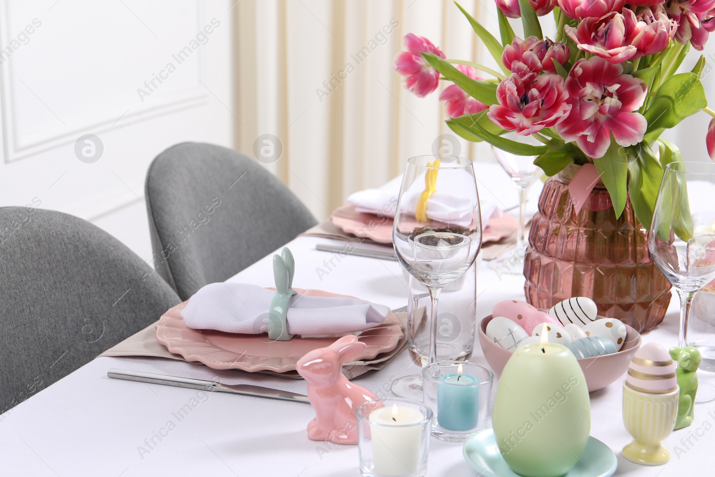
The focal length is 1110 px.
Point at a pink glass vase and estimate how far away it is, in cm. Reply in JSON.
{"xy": [593, 257], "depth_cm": 124.2}
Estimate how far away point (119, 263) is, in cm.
142.9
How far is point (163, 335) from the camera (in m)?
1.20
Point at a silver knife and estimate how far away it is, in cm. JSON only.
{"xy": [207, 386], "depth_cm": 111.5}
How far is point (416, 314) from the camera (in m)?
1.17
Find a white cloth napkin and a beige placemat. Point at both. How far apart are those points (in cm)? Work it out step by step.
White cloth napkin: at (298, 315), depth: about 120.3 cm
Beige placemat: at (157, 349), depth: about 118.5 cm
Offset in the image plane: about 15.3 cm
Depth offset = 120.3 - 118.5 = 1.8 cm
Total distance = sqrt(offset in the image plane^2 + depth offset^2) = sqrt(15.3^2 + 1.8^2) = 15.4 cm
